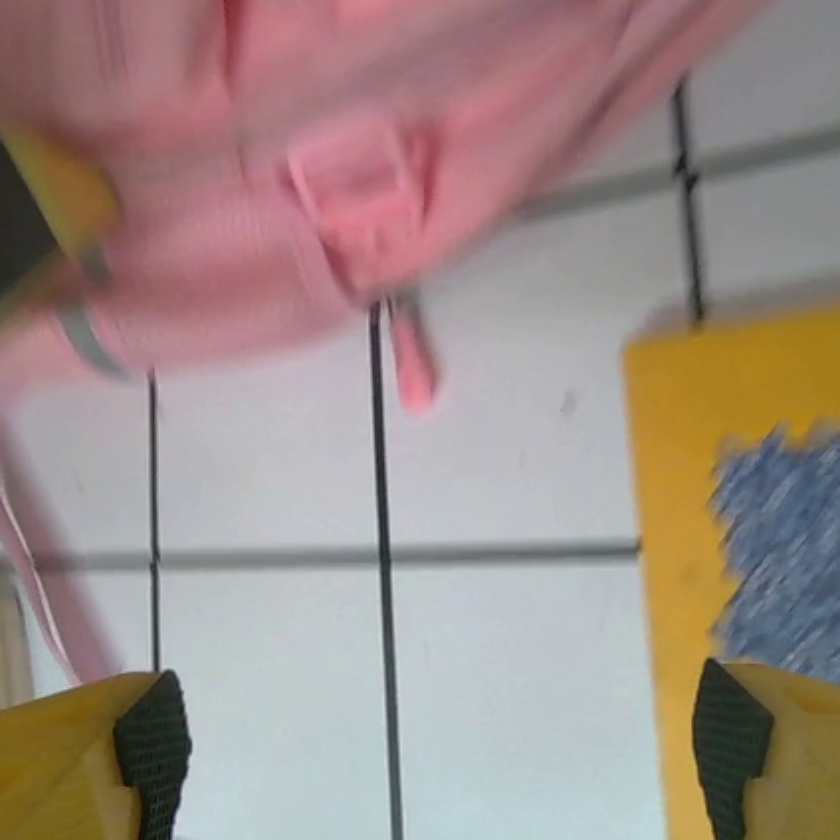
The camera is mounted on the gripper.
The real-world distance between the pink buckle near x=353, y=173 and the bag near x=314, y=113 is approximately 2.0 centimeters.
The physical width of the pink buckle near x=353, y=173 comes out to 3.5 centimeters.
